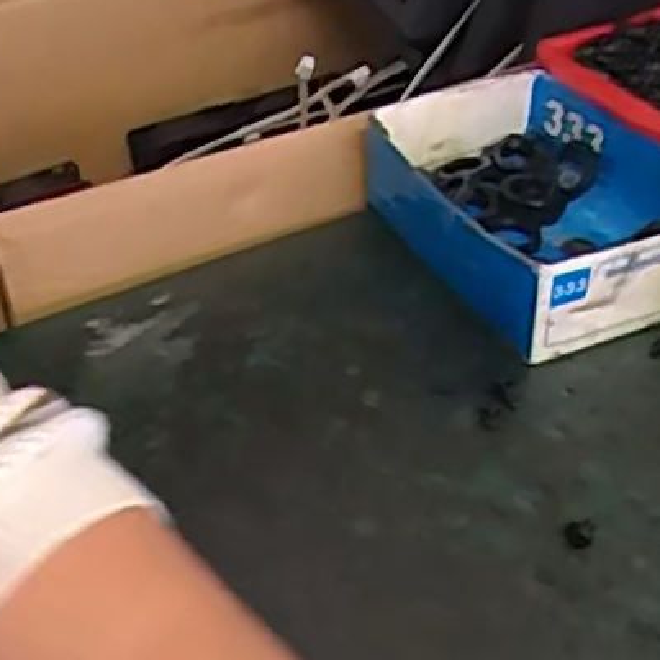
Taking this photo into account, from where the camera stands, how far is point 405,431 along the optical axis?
43.0 centimetres

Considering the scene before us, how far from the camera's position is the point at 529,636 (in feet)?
1.159

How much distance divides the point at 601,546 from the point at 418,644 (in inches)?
2.98

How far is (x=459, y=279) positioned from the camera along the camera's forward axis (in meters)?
0.484

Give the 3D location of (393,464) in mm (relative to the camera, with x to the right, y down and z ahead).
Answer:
(25, 53, 416)

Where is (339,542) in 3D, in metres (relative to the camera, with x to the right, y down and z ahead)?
(0.004, 0.079, 0.387)

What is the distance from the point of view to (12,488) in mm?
271

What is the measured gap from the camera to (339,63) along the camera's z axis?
30.47 inches

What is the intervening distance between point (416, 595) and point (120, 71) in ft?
1.898

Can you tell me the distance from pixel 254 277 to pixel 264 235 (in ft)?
0.092

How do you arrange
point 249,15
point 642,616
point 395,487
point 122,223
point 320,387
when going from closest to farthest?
point 642,616, point 395,487, point 320,387, point 122,223, point 249,15

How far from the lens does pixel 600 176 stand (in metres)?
0.536

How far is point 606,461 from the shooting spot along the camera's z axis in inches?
16.18

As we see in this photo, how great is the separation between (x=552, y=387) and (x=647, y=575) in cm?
9.8

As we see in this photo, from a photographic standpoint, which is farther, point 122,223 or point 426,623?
point 122,223

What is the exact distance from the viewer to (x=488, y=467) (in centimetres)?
41.0

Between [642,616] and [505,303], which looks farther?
[505,303]

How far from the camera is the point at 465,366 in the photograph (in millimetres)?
458

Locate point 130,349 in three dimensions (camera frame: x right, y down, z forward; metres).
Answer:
(-0.091, 0.009, 0.474)

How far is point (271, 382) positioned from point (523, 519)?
0.129 m

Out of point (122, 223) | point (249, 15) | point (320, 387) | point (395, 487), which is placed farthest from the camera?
point (249, 15)

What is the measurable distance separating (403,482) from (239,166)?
0.201 m

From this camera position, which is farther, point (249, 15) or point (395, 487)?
point (249, 15)
